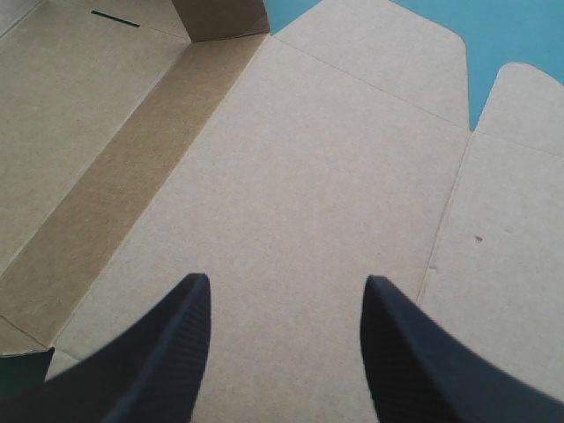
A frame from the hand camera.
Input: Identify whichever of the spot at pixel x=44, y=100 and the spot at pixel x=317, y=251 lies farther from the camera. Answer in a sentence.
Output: That would be the spot at pixel x=44, y=100.
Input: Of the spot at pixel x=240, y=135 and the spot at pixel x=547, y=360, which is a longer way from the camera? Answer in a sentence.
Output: The spot at pixel x=240, y=135 is further.
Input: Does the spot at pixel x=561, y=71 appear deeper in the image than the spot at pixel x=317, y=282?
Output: yes
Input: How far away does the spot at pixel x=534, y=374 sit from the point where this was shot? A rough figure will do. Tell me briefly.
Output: About 26 centimetres.
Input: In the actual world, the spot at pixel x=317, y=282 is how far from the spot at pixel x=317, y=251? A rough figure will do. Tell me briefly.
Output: Estimated: 2 centimetres.
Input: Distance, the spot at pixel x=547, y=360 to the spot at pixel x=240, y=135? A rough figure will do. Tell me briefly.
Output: approx 26 centimetres
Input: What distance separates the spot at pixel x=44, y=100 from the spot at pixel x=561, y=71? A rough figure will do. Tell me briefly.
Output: Roughly 44 centimetres in a straight line.
